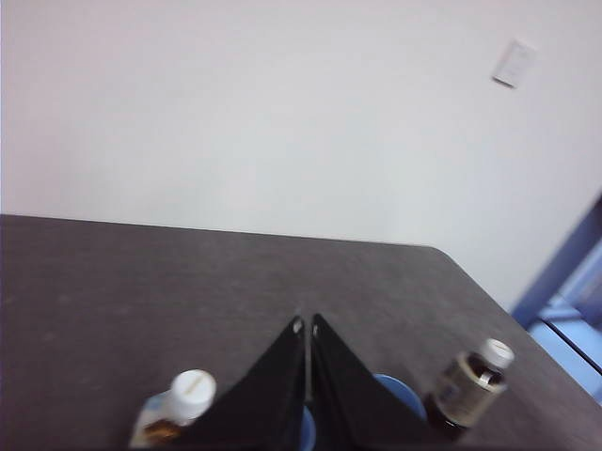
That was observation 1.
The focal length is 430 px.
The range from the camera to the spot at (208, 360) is 24.0 inches.
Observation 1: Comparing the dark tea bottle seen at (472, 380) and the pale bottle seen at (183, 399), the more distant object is the dark tea bottle.
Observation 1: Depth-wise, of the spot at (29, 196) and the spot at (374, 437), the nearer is the spot at (374, 437).
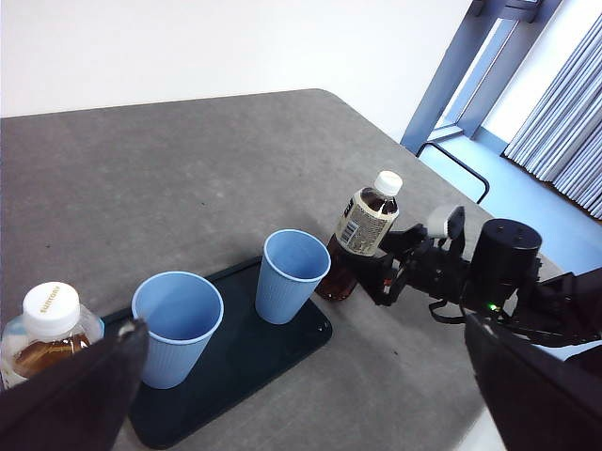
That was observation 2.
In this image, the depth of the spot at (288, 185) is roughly 32.0 inches.
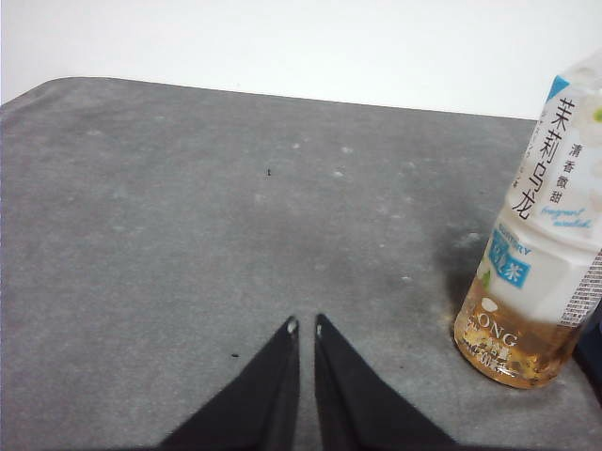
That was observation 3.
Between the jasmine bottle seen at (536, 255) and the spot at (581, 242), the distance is 0.8 inches.
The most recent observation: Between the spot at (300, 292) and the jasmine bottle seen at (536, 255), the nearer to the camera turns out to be the jasmine bottle seen at (536, 255).
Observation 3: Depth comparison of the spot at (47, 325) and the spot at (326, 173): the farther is the spot at (326, 173).
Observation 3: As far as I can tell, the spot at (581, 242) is 7.9 inches from the camera.
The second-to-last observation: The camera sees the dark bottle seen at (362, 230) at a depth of 21.3 inches.
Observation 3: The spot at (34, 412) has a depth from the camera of 8.6 inches.
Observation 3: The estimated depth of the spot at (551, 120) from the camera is 7.5 inches.
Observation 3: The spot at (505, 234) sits 9.0 inches from the camera.
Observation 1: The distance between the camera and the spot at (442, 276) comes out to 44.0 inches.
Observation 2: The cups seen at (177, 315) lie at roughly 18.0 inches from the camera.
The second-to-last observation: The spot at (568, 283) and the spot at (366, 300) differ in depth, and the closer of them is the spot at (568, 283).
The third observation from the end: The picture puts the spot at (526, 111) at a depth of 43.1 inches.
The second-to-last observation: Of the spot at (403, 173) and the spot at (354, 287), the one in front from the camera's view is the spot at (354, 287).
